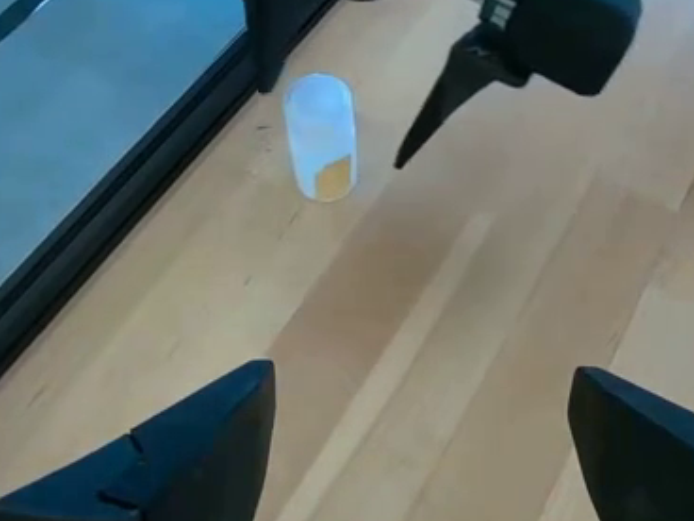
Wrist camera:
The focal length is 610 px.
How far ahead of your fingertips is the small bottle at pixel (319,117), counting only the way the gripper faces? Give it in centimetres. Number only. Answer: 18.7
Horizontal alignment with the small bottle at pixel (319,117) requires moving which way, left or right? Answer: left
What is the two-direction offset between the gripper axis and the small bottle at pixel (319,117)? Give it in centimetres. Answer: 3.3 left, then 3.3 up
